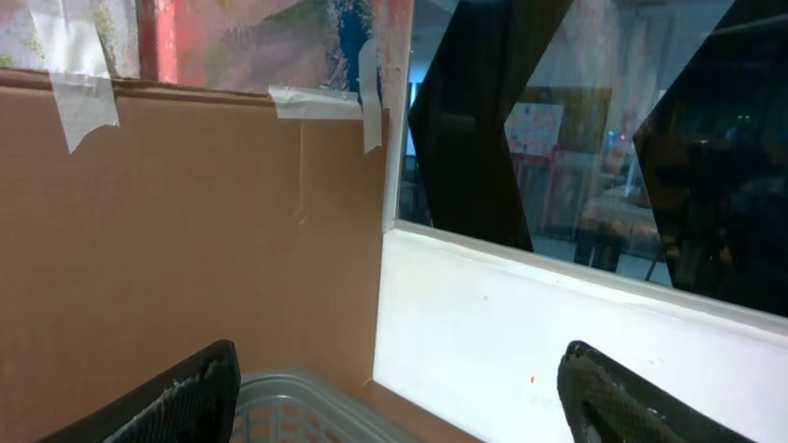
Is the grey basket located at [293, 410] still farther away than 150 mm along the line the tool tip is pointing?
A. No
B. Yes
B
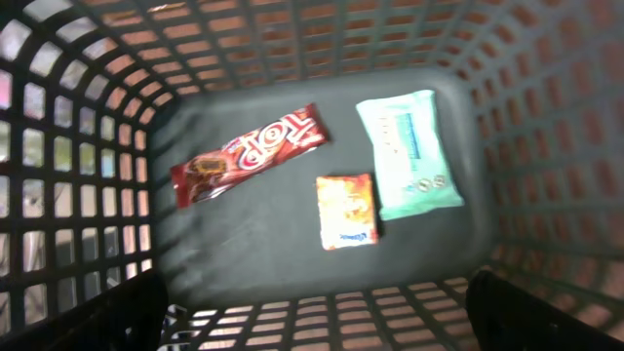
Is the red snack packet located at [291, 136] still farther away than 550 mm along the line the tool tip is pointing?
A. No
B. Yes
A
